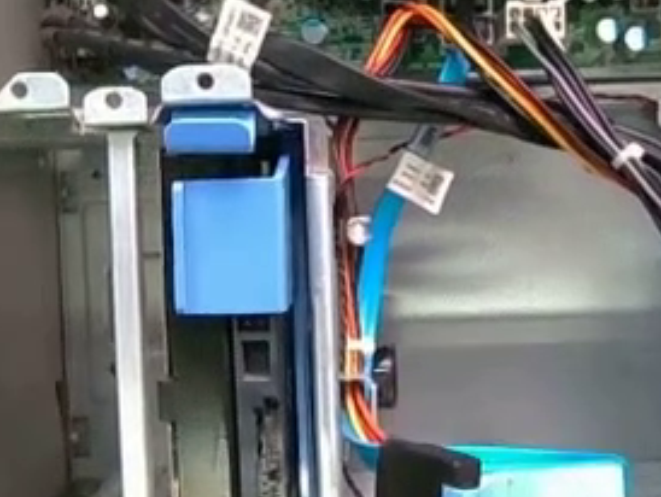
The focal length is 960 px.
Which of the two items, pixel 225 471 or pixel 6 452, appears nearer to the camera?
pixel 225 471

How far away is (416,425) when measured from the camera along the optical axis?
13.62 inches

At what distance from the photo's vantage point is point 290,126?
19.4 cm

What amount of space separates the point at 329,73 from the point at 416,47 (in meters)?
0.069

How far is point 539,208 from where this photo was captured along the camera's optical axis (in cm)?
33.8

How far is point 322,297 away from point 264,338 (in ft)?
0.050

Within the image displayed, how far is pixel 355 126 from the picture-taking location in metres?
0.274

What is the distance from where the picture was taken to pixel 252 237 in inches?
7.28

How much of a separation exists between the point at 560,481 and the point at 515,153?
0.177 meters

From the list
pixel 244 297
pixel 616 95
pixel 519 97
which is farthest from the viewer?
pixel 616 95

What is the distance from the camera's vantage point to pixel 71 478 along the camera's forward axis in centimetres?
33.9

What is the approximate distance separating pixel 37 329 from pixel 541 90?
18.2 cm

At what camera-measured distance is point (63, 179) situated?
1.109 feet

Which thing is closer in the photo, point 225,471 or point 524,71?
point 225,471

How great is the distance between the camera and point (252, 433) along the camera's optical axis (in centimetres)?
19.4

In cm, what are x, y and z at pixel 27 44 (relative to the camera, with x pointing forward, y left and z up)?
(29.7, 9.4, 6.4)

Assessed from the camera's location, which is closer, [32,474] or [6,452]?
[6,452]

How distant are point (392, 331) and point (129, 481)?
16.3 cm

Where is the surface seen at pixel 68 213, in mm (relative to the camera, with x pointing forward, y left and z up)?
(340, 92, 13)

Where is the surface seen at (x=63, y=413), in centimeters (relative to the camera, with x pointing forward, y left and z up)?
(33.4, 9.1, -5.6)

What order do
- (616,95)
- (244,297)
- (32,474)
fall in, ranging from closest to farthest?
(244,297)
(32,474)
(616,95)

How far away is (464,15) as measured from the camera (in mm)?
284

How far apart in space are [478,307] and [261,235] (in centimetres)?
17.1
